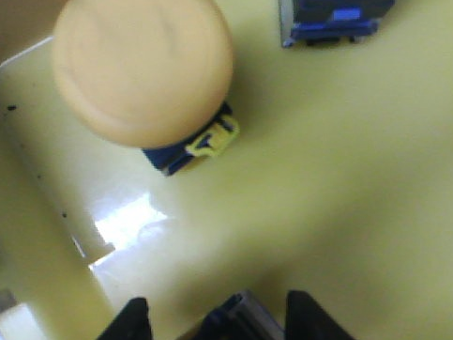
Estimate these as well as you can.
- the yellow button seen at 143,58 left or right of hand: left
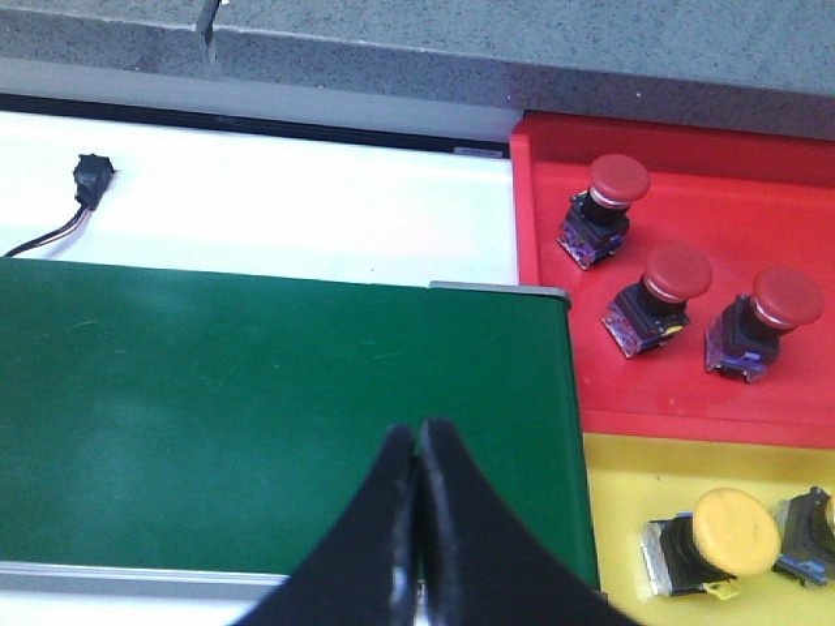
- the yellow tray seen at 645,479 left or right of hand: right
